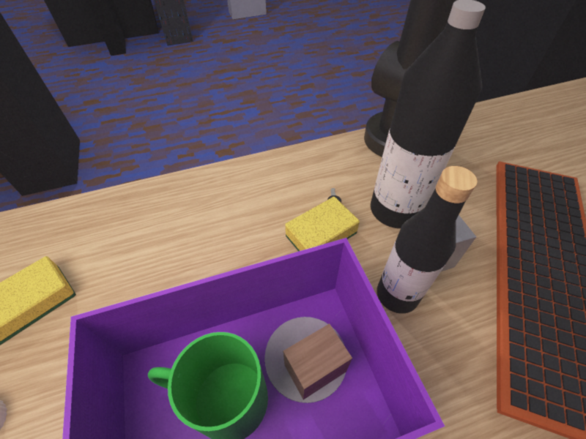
Could you work out the distance between the bottle at pixel x=425, y=243 and the block at pixel x=316, y=361? No need to be exact. Don't use digits.
=> Seventeen centimetres.
Estimate depth: the sponge at pixel x=321, y=225. No need to be exact. Don't use digits.
=> Fifty-two centimetres.
Quick check: how far is the mug at pixel x=216, y=386 from the sponge at pixel x=321, y=225? No need to be exact. Don't use digits.
=> Twenty-six centimetres.
